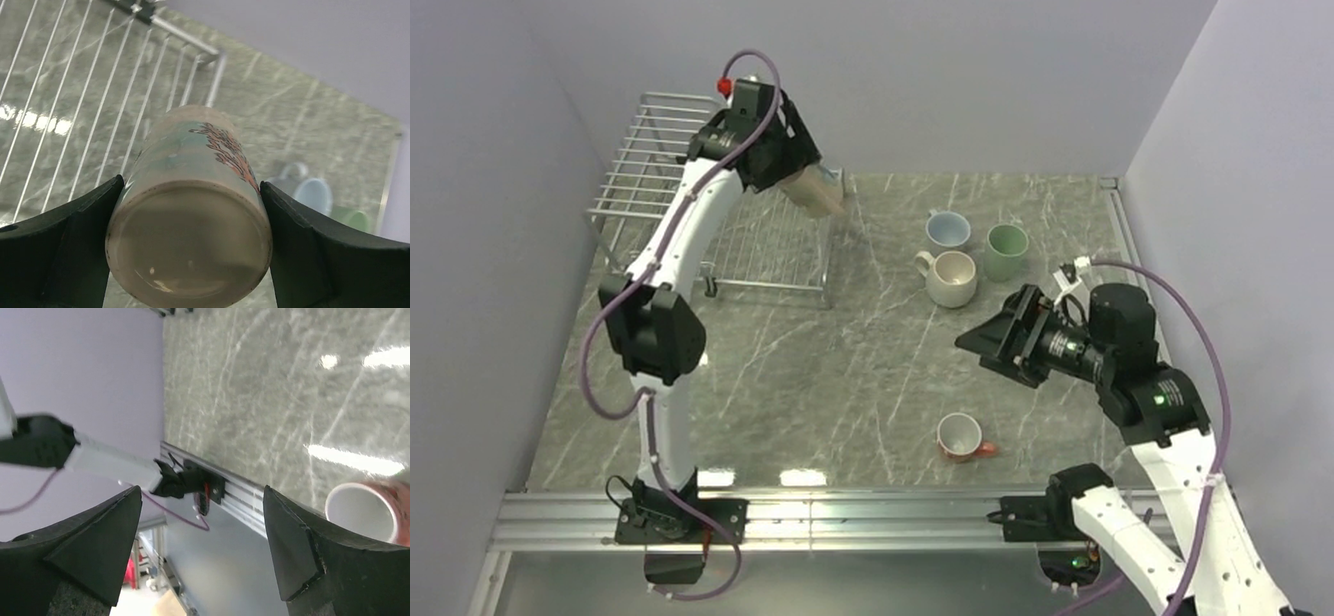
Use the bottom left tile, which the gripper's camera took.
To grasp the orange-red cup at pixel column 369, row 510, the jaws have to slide right.
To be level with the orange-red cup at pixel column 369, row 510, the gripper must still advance 1.5in.
